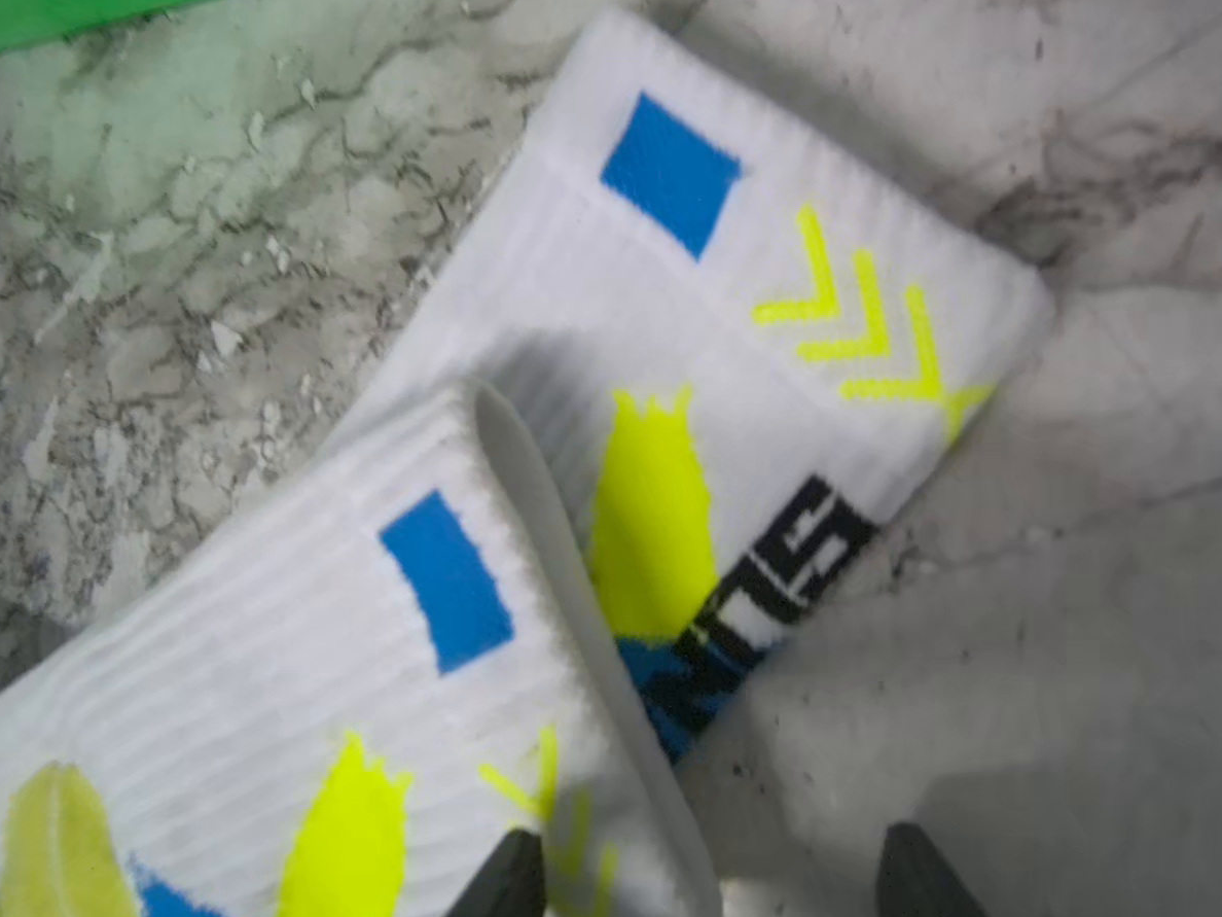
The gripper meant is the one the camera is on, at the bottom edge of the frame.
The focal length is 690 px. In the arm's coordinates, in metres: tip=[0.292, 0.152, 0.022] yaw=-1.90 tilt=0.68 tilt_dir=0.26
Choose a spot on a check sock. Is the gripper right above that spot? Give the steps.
Check sock: pixel (741, 334)
Where the gripper would land: (716, 876)
Offset right in the picture ≈ 0.005 m
Offset up in the picture ≈ 0.070 m
Picture right, in the arm's axes = (cos(yaw), sin(yaw)) = (cos(-1.90), sin(-1.90)) = (-0.323, -0.946)
Picture up, in the arm's axes = (-sin(yaw), cos(yaw)) = (0.946, -0.323)
Move = offset right · picture right + offset up · picture up = 0.005 · (-0.323, -0.946) + 0.070 · (0.946, -0.323) = (0.065, -0.027) m
Target = tip + move = (0.292, 0.152) + (0.065, -0.027) = (0.357, 0.125) m
Distance to move = √(0.065² + (-0.027)²) = 0.070 m
Lined up (within 0.02 m)? 0.070 ≥ 0.02, so no
